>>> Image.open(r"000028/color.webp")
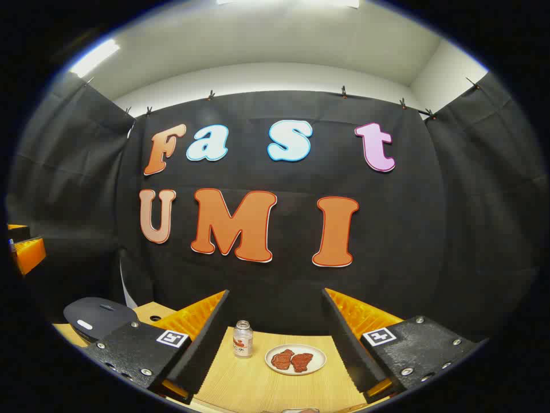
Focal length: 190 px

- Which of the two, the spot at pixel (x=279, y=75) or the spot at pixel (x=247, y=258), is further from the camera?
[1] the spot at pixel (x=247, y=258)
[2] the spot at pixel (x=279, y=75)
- [2]
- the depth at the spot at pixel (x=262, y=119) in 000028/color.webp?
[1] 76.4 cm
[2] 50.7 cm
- [1]
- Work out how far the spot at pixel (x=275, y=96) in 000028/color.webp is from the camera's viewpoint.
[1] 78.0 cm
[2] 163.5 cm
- [1]
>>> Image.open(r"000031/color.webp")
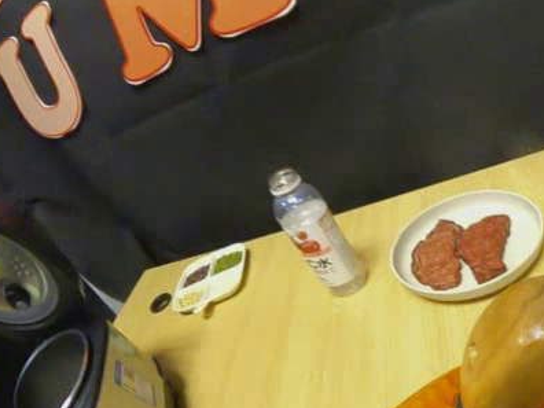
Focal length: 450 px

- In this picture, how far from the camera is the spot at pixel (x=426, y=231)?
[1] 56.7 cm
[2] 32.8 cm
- [1]
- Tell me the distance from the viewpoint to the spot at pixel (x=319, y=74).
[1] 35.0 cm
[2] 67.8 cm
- [2]
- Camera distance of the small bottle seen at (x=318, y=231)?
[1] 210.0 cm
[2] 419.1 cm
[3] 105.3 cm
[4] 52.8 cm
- [4]
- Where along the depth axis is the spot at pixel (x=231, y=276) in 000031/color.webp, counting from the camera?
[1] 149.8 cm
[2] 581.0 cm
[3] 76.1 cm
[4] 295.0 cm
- [3]
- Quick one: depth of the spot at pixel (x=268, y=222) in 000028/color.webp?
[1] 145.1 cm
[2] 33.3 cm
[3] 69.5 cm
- [3]
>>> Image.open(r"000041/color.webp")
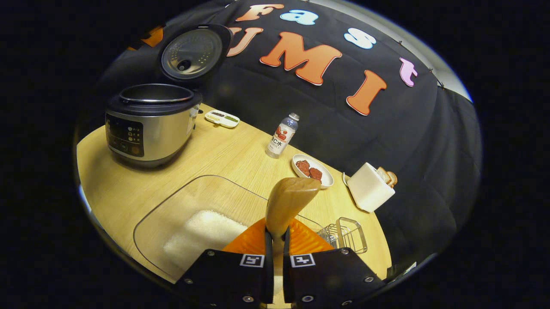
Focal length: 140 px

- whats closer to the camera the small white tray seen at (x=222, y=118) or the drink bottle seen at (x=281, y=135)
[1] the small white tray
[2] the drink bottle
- [2]
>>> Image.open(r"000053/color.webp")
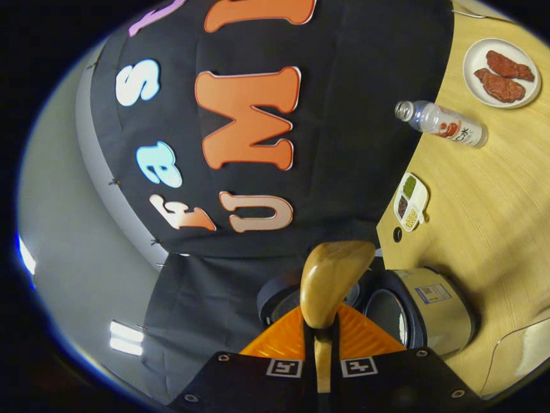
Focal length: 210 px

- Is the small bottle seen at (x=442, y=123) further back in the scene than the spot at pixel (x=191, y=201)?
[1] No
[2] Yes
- [1]
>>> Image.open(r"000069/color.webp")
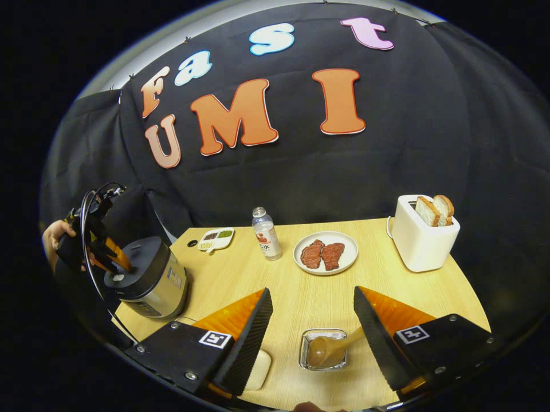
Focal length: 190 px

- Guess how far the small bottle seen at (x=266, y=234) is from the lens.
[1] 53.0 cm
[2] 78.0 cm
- [1]
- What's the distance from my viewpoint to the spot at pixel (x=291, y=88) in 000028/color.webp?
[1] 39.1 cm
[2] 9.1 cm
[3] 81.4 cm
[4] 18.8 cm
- [3]
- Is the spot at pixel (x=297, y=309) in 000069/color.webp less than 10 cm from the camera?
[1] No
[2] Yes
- [1]
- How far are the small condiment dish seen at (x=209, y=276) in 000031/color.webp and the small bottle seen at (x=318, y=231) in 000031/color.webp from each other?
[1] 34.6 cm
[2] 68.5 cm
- [1]
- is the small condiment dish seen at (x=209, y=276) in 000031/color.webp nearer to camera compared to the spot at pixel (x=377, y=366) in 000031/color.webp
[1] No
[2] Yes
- [1]
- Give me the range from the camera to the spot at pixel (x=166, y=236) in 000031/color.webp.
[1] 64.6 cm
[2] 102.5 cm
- [2]
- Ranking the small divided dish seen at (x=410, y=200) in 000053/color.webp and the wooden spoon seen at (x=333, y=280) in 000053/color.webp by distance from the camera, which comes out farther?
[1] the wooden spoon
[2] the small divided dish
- [2]
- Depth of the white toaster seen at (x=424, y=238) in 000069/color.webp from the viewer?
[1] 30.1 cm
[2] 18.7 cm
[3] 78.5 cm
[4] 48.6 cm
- [1]
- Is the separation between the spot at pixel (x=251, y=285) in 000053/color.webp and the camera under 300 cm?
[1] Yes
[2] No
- [1]
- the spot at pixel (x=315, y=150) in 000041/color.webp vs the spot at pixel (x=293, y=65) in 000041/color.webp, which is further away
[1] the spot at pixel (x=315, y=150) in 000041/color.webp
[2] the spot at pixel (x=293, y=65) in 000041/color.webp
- [1]
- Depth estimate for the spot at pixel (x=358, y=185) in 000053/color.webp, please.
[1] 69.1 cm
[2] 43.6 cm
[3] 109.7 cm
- [1]
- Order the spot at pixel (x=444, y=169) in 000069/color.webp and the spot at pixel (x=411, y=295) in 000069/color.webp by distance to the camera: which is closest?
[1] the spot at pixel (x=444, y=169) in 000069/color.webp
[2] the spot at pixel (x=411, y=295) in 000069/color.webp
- [2]
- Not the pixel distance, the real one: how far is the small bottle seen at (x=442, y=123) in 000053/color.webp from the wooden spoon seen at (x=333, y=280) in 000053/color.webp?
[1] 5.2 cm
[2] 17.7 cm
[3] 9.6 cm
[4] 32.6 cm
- [4]
